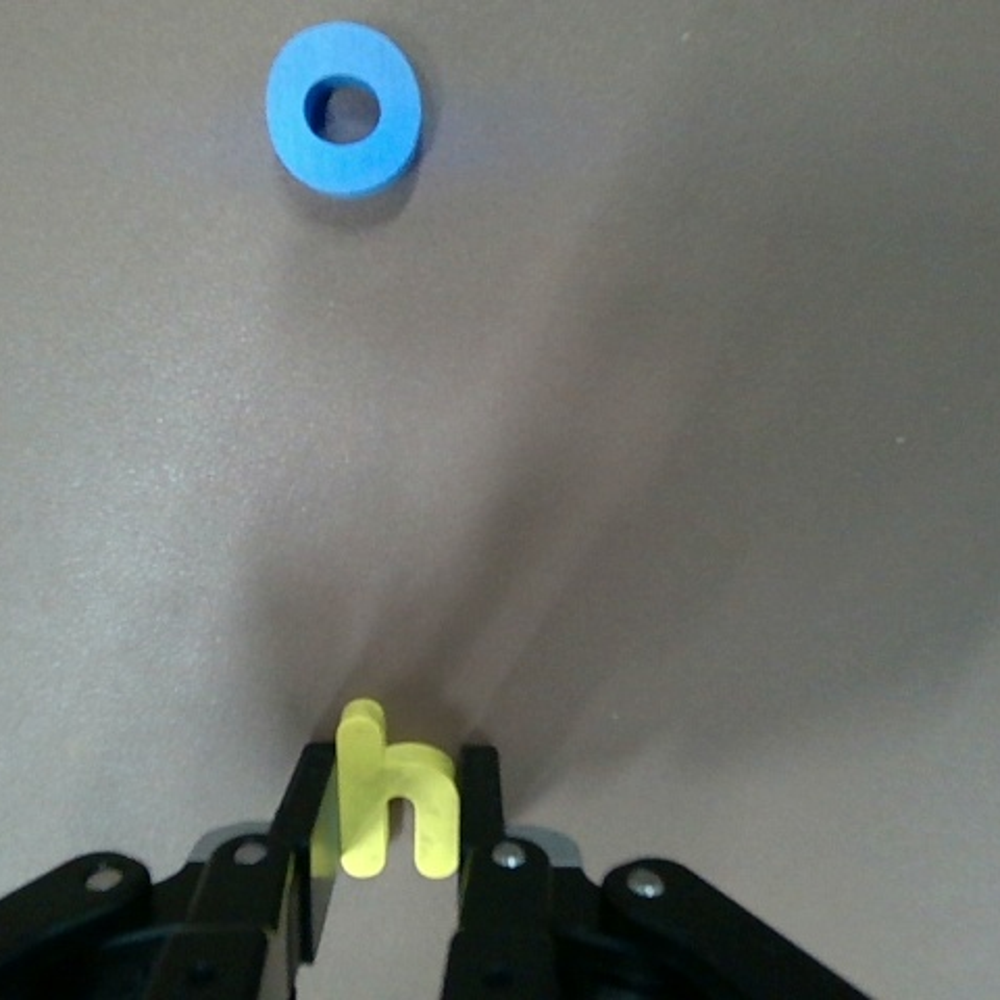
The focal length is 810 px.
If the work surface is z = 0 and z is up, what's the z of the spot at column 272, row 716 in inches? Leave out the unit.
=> 0.0
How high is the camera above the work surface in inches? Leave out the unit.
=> 5.5
